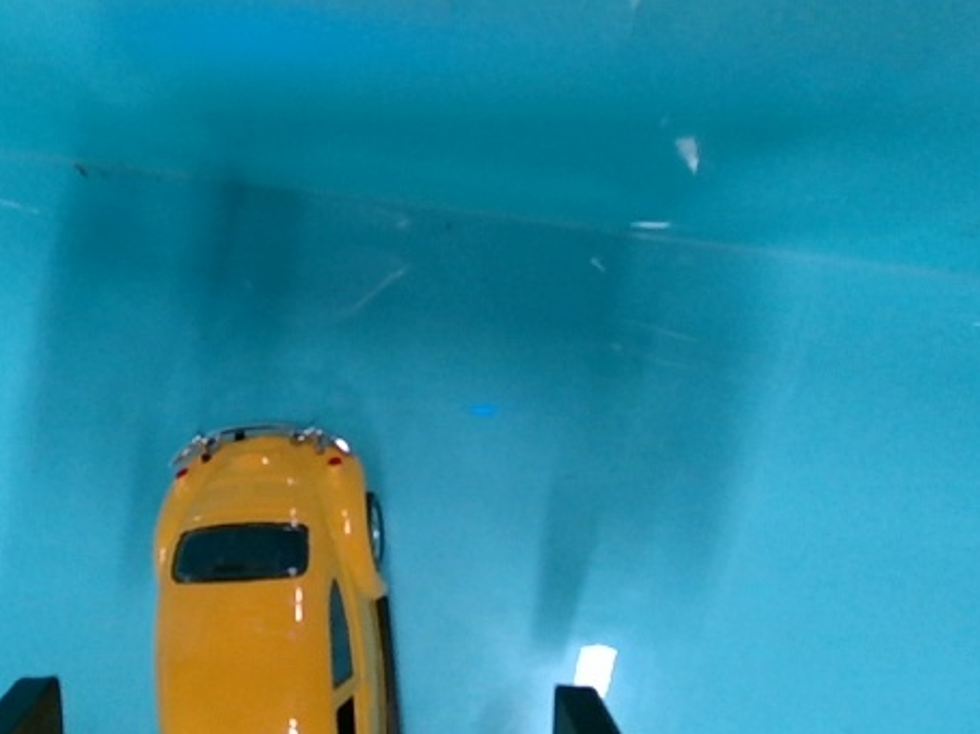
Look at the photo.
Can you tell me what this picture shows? A shiny yellow-orange toy car, seen from above, sits on a smooth blue surface, with dark gripper tips peeking in at the bottom.
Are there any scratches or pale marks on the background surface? Yes, a few.
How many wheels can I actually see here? Just one.
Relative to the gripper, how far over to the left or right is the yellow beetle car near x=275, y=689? 0.006 m to the left to line up with the yellow beetle car near x=275, y=689.
